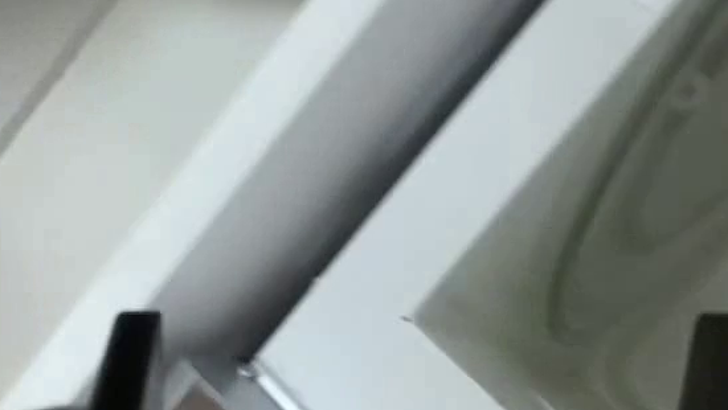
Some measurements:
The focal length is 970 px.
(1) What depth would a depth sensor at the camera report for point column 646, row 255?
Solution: Somewhere near 47.2 cm.
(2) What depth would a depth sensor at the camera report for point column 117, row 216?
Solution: Somewhere near 72.5 cm.
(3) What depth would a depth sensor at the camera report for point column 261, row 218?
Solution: Somewhere near 28.7 cm.
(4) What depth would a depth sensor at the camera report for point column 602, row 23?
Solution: Somewhere near 29.3 cm.
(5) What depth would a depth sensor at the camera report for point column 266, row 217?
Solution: Somewhere near 28.8 cm.
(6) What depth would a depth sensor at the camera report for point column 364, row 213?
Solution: Somewhere near 33.6 cm.
